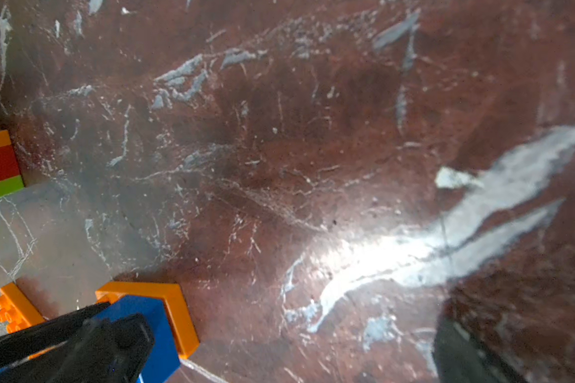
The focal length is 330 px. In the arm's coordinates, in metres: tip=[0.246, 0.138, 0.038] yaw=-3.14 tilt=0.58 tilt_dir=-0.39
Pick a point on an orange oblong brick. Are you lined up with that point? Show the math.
Orange oblong brick: at (167, 292)
Where the gripper would land: (316, 277)
Offset right in the image ≈ -0.075 m
Offset up in the image ≈ -0.033 m
Image right, in the arm's axes = (cos(yaw), sin(yaw)) = (cos(-3.14), sin(-3.14)) = (-1.000, -0.002)
Image up, in the arm's axes = (-sin(yaw), cos(yaw)) = (0.002, -1.000)
Move = offset right · image right + offset up · image up = -0.075 · (-1.000, -0.002) + (-0.033) · (0.002, -1.000) = (0.075, 0.033) m
New position = tip + move = (0.246, 0.138) + (0.075, 0.033) = (0.321, 0.171) m
Distance to move = √(0.075² + 0.033²) = 0.082 m
Lined up (within 0.02 m)? 0.082 ≥ 0.02, so no
